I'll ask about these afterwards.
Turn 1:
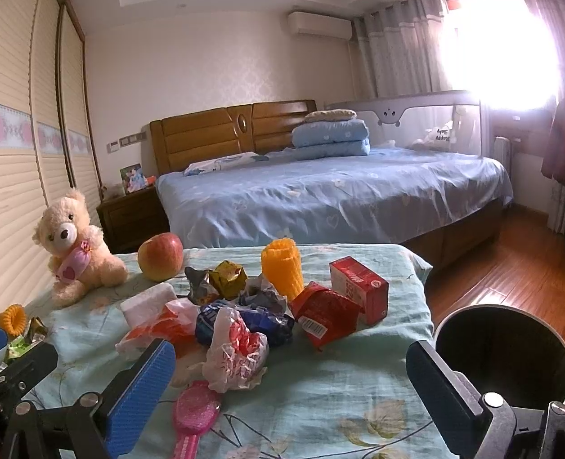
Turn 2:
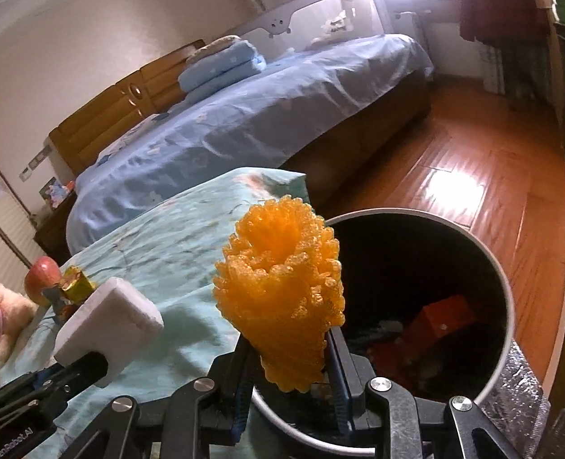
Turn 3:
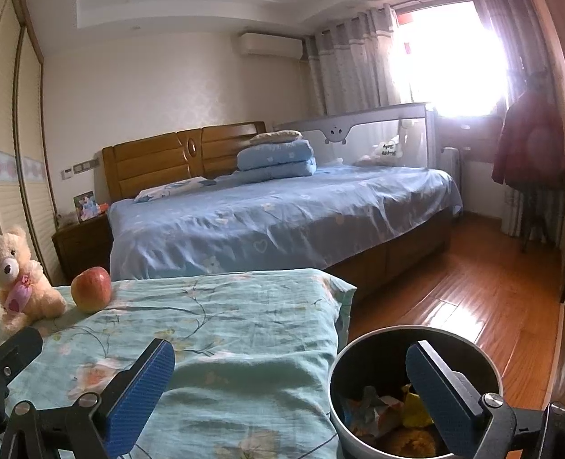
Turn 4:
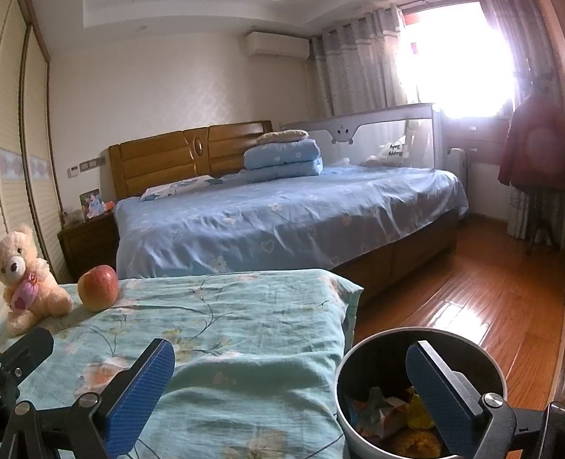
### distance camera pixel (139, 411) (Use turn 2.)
59 mm

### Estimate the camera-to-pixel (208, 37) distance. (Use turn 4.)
2494 mm

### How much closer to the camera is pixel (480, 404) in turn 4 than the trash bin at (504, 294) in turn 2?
82 mm

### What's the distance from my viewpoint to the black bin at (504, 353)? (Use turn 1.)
279 mm

